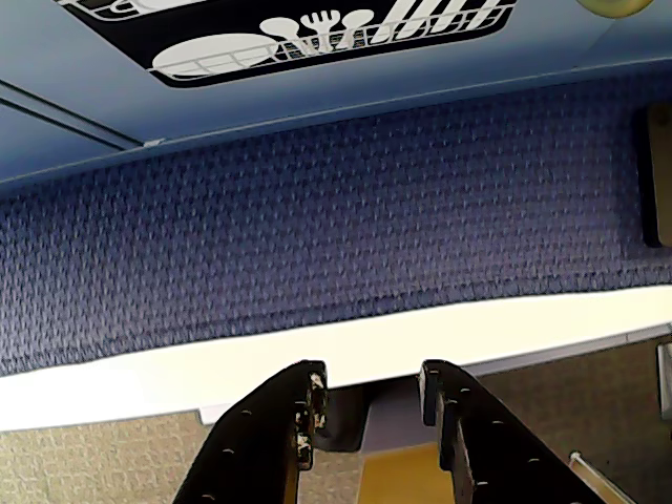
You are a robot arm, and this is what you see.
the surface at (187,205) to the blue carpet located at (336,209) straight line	80 millimetres
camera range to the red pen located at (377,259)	no red pen in this image
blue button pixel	no blue button visible
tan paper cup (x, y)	not in this picture
